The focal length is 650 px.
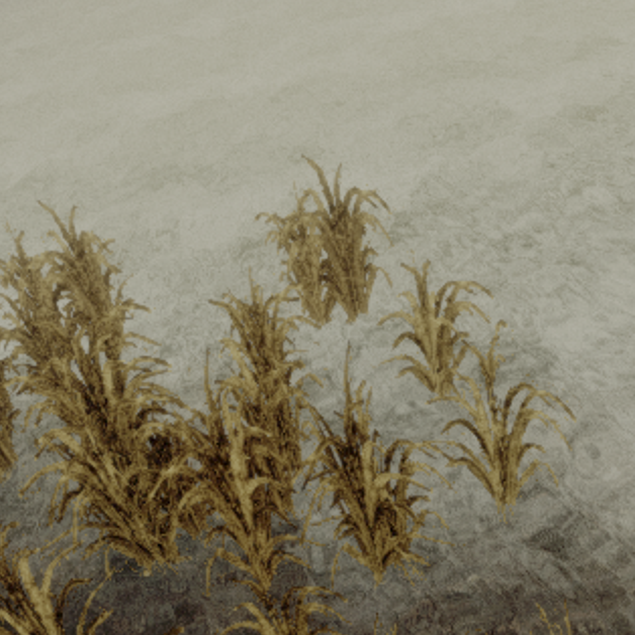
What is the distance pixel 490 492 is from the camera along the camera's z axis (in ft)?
15.8

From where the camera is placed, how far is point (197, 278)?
26.0 ft

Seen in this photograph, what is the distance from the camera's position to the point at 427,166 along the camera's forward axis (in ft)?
29.3

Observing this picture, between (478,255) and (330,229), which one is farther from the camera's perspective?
(478,255)

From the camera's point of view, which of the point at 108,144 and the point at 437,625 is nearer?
the point at 437,625

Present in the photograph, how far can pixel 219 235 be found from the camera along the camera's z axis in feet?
28.2

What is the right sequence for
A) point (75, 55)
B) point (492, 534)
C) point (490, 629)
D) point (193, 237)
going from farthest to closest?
point (75, 55)
point (193, 237)
point (492, 534)
point (490, 629)

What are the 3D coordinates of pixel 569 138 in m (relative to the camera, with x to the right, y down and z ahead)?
(3.39, -2.48, 8.77)

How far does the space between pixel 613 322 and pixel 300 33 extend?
37.9 feet

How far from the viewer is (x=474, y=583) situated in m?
4.53

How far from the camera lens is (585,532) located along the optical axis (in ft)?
15.3

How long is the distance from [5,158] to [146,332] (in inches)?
295

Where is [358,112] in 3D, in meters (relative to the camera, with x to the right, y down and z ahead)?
(0.69, -3.57, 10.82)

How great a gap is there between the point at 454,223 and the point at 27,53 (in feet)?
54.3

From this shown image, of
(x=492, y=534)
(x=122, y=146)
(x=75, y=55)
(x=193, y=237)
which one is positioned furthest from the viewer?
(x=75, y=55)

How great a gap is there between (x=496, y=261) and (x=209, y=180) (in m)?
4.88

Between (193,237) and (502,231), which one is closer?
(502,231)

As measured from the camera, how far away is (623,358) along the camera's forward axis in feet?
18.8

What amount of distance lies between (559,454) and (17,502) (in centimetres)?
452

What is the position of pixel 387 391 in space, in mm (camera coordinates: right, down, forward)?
(603, 617, 5940)

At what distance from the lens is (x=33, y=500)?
18.7 feet

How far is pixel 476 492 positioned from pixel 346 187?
5.05 metres

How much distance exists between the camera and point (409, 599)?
178 inches
